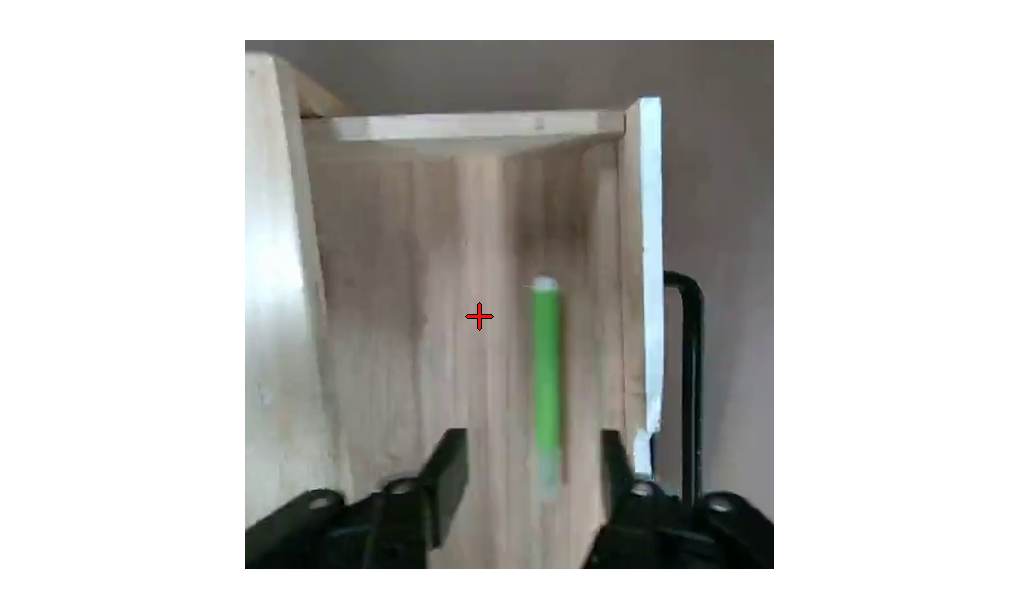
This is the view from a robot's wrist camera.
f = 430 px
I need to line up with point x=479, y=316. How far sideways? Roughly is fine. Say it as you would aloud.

Left four centimetres.

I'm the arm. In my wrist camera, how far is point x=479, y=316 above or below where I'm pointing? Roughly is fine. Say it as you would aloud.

Up four centimetres.

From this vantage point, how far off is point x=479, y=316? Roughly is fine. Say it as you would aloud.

Twenty-three centimetres.

